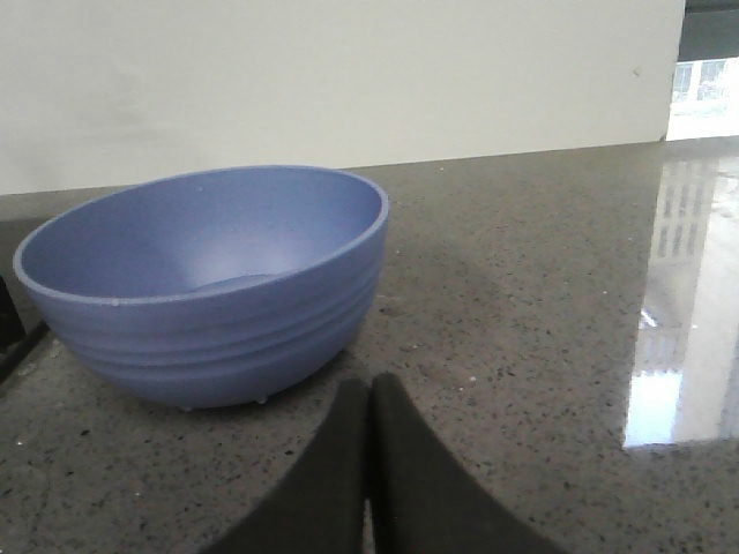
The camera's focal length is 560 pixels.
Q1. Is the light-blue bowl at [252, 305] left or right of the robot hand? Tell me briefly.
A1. That's left.

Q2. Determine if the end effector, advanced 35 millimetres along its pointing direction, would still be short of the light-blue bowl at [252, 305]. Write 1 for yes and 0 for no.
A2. 1

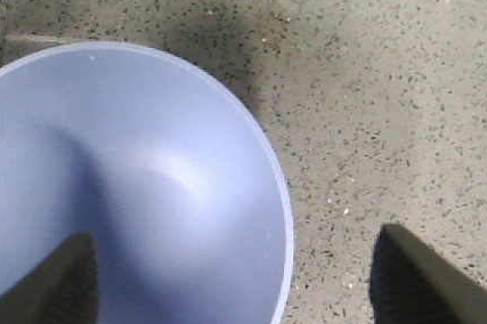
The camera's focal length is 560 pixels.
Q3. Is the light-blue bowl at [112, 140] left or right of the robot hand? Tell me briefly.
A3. That's left.

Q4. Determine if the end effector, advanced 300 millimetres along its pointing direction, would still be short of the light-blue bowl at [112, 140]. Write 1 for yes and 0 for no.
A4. 0

